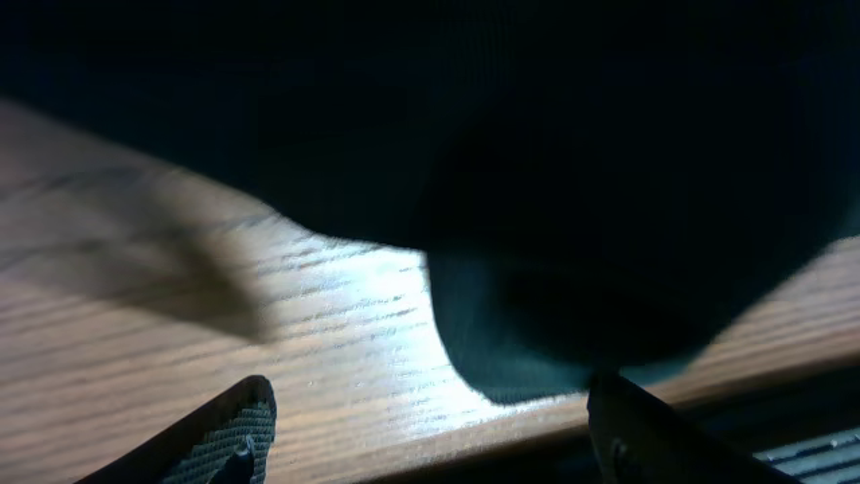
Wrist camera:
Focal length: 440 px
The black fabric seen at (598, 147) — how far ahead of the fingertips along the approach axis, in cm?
About 1.3 centimeters.
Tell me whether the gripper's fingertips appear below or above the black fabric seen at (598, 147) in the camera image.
Below.
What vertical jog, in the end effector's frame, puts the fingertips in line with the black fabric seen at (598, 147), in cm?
5.2 centimeters up.
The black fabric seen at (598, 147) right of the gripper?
yes
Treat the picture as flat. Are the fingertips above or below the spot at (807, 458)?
Above.
